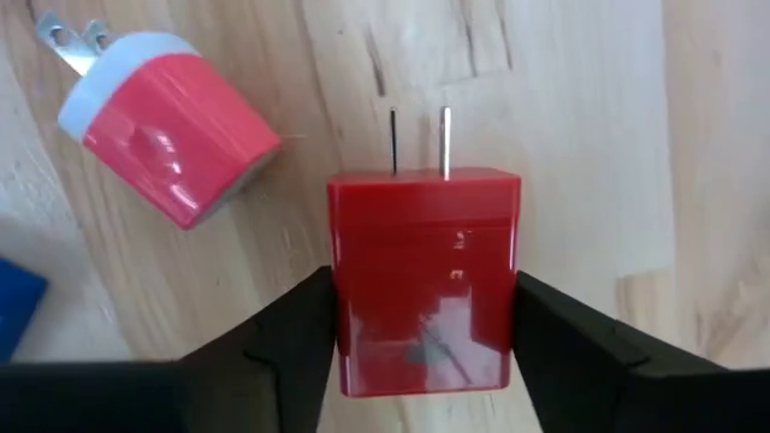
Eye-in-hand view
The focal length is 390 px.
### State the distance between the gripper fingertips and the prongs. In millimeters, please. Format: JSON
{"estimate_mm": 41}

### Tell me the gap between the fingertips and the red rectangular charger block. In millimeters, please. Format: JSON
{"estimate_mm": 20}

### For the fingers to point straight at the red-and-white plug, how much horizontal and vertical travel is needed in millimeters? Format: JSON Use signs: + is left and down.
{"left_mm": 57, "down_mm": -45}

